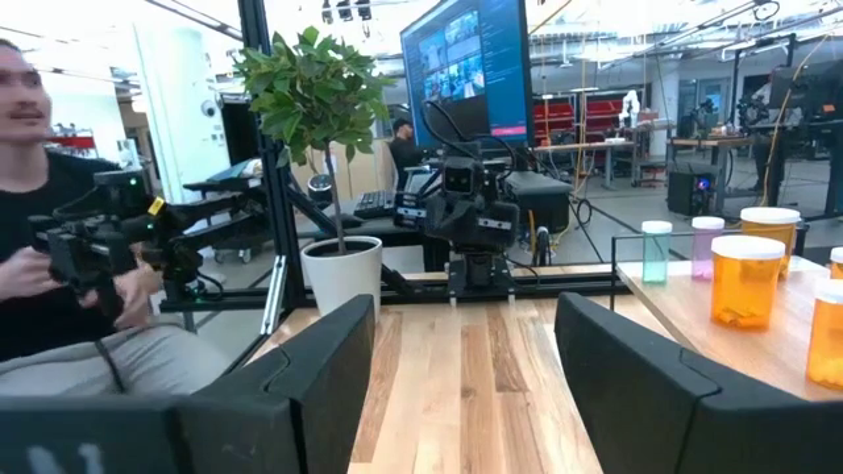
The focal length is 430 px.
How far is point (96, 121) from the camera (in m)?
3.747
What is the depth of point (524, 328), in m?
0.675
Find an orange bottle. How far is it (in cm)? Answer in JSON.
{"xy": [818, 375], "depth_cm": 25.8}
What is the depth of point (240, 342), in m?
0.695
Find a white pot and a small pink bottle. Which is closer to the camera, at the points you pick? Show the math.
White pot: pixel (344, 275), depth ≈ 66.1 cm
Small pink bottle: pixel (706, 225), depth ≈ 42.0 cm
Compare the depths: 42.0 < 66.1
Answer: small pink bottle
